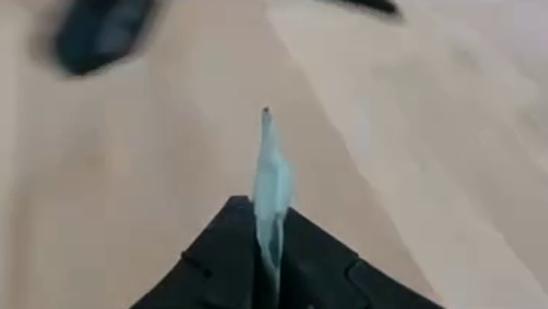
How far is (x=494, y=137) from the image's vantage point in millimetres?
299

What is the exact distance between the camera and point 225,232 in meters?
0.086

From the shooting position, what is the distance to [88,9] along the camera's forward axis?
14.4 centimetres

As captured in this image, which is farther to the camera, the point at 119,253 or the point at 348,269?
the point at 119,253

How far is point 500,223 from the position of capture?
258 mm

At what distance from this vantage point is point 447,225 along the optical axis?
25.8 cm

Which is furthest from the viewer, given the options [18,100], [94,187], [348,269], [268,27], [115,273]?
[268,27]

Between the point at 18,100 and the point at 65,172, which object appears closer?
the point at 65,172

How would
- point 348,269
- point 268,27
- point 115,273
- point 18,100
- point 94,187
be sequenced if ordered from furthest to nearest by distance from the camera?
point 268,27, point 18,100, point 94,187, point 115,273, point 348,269

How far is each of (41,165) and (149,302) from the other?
0.249 meters

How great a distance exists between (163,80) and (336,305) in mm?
292

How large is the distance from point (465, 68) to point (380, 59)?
0.180 feet

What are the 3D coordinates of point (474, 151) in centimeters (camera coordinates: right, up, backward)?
(11.0, 0.2, -29.2)

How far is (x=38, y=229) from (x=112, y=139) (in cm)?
7.3

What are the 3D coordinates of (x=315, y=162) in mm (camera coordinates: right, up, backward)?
(22, -4, -284)

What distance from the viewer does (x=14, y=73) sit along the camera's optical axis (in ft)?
1.112

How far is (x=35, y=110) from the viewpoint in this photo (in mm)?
312

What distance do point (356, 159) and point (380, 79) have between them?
0.076m

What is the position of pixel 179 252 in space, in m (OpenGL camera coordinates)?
(-0.047, -0.049, -0.241)

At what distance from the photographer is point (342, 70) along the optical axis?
34.2 centimetres

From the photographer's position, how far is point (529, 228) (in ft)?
0.845

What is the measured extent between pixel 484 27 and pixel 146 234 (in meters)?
0.286
